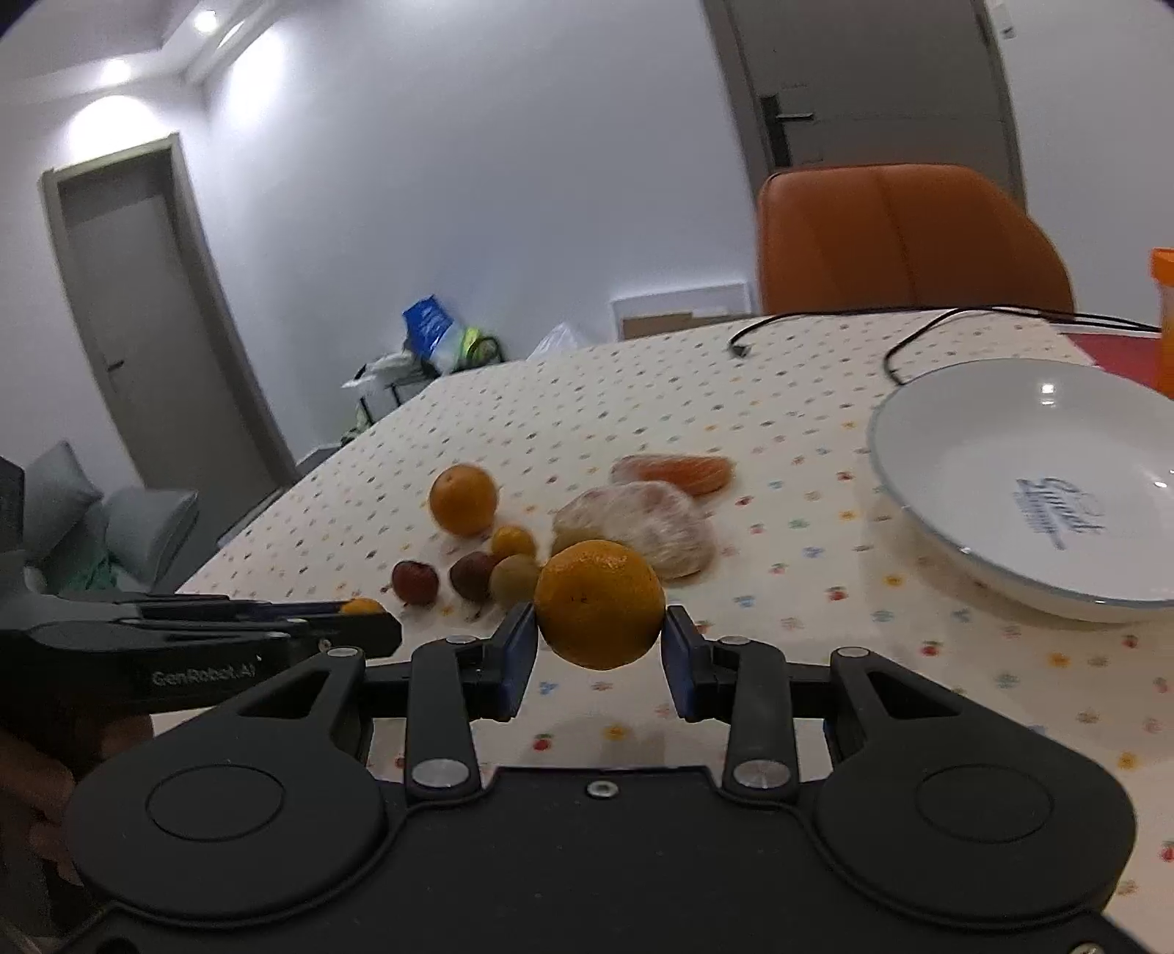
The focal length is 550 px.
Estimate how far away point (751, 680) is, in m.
0.08
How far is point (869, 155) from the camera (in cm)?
125.4
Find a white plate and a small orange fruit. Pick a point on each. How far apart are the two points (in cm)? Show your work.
White plate: at (1037, 468), depth ≈ 21.8 cm
Small orange fruit: at (462, 498), depth ≈ 29.8 cm
Offset across the image ≈ 30.3 cm
Depth offset = 29.8 - 21.8 = 8.0 cm
Total distance = √(offset across the image² + depth offset²) = √(30.3² + 8.0²) = 31.3 cm
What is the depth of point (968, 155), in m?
1.13
